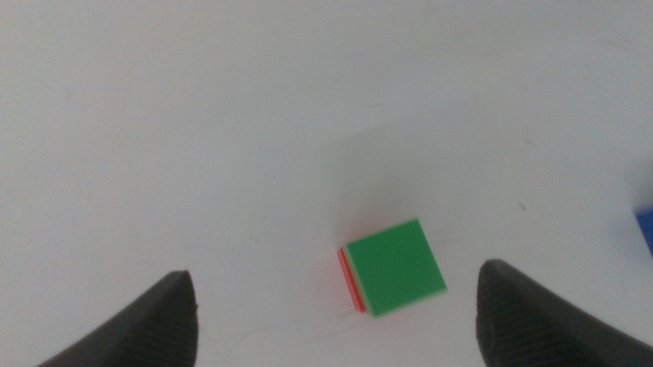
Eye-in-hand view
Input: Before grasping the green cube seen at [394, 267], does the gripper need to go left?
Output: Nope
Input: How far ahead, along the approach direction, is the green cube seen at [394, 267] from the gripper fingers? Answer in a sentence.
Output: Depth-wise, along the approach, the green cube seen at [394, 267] lies in front of the fingers by 137 mm.
